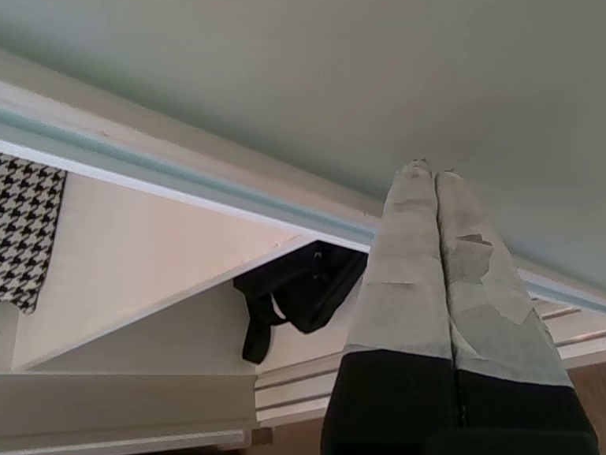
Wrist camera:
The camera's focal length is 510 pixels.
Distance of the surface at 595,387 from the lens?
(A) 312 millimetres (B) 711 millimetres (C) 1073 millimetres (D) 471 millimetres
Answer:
(B)
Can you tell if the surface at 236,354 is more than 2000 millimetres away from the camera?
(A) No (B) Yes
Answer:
(A)
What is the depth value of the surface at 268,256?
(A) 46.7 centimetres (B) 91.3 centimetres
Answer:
(A)
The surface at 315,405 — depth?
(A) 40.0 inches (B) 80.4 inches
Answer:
(A)
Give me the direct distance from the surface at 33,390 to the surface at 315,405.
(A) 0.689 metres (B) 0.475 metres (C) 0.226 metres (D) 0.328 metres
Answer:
(B)
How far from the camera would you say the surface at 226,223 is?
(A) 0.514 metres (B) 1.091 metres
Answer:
(A)
